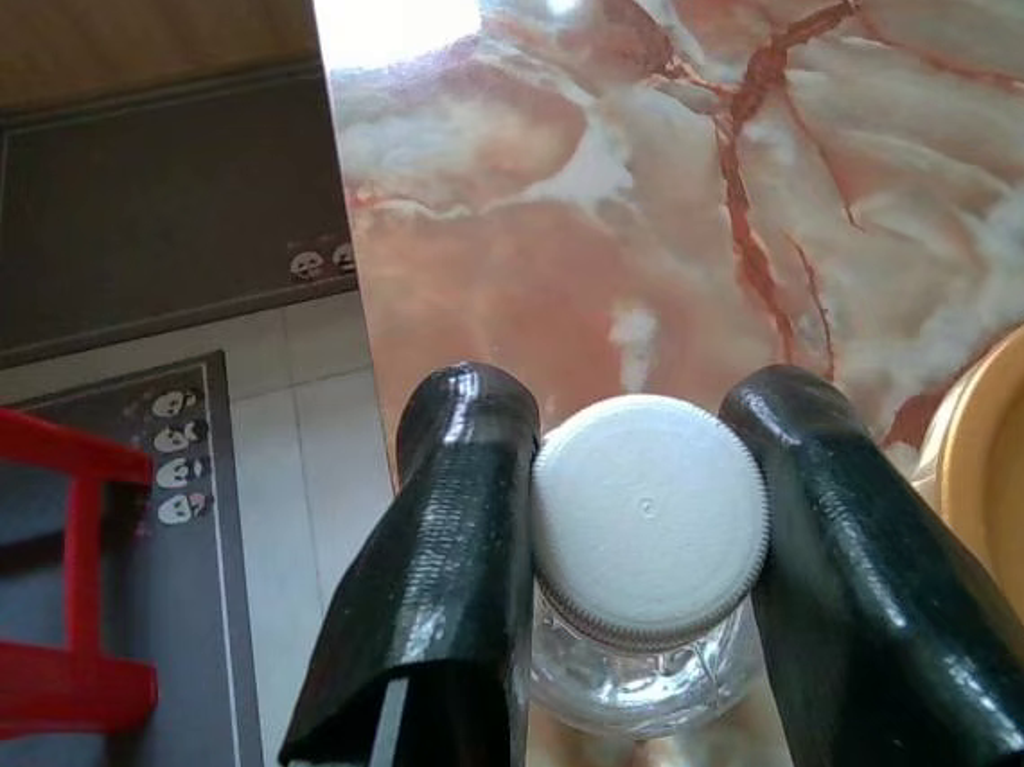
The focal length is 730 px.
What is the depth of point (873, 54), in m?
0.305
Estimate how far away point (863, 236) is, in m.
0.264
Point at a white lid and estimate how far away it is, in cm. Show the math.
Pixel: (649, 493)
Edges: (650, 396), (650, 647)
Size in the image = 647 - 396 = 251 px
Physical size ≈ 2.8 cm
Depth = focal length * physical size / size in the image = 730 * 2.8 / 251 = 8.1 cm
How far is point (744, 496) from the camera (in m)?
0.082
